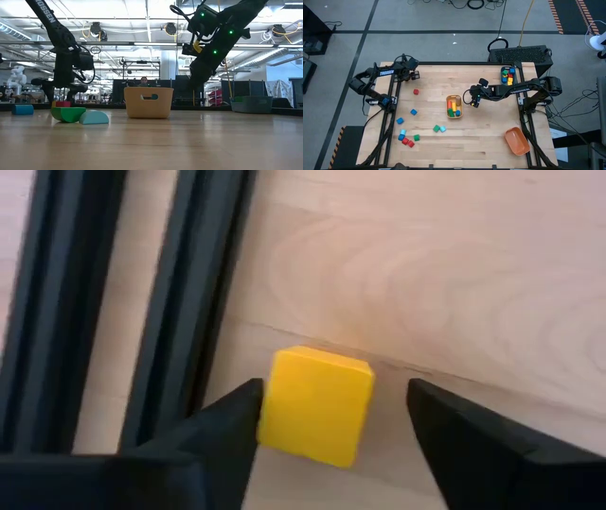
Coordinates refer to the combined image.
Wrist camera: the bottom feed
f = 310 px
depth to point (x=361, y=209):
111 mm
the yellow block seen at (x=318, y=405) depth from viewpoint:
88 mm
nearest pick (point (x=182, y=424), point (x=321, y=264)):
Point (x=182, y=424)
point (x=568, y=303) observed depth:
102 mm
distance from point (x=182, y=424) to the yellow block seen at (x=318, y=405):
37 mm
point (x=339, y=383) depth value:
88 mm
